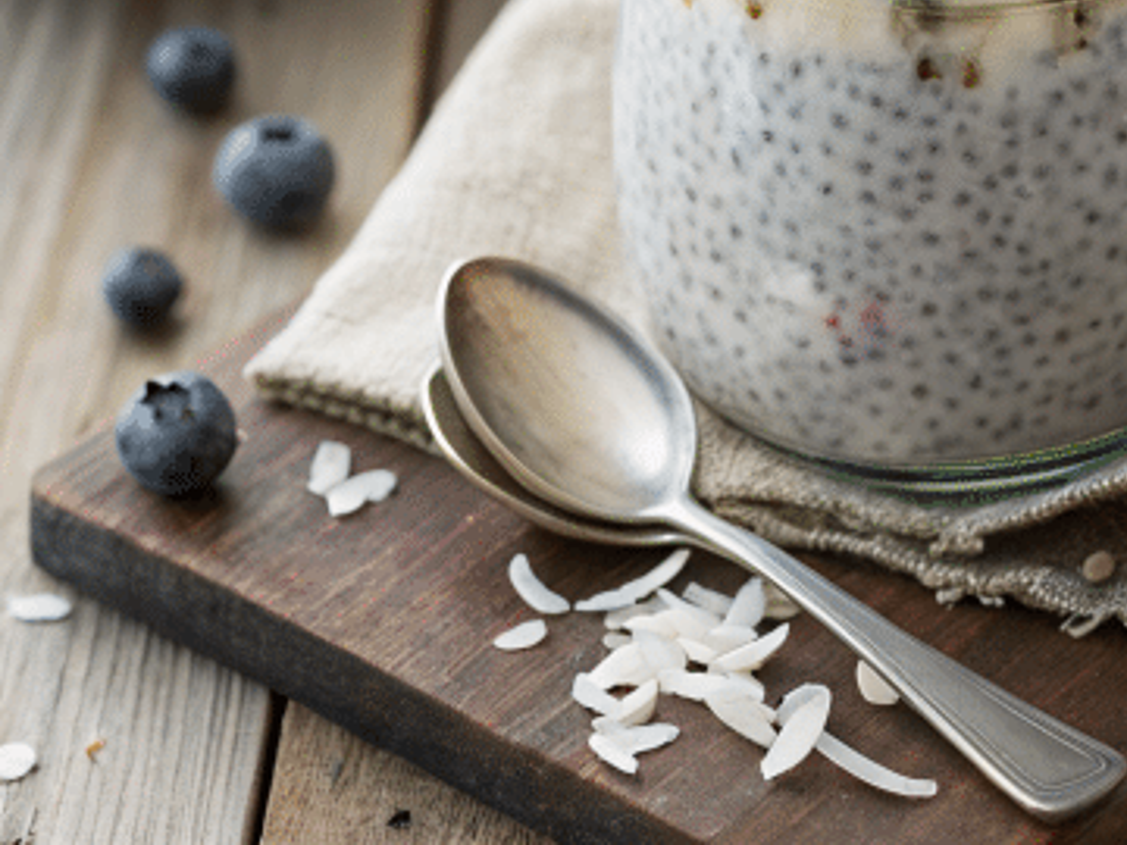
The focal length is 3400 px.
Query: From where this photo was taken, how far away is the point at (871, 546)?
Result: 0.44 metres.
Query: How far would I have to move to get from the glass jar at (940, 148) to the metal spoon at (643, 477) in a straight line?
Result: 0.07 metres.
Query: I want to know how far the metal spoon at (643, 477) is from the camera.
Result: 0.45 metres.
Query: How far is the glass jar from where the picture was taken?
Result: 0.41 metres.
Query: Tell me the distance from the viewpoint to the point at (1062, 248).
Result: 0.42 metres.
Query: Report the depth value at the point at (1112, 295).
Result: 0.43 metres.
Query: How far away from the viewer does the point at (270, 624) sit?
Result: 0.43 metres.
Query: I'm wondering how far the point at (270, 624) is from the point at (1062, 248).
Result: 0.11 metres.
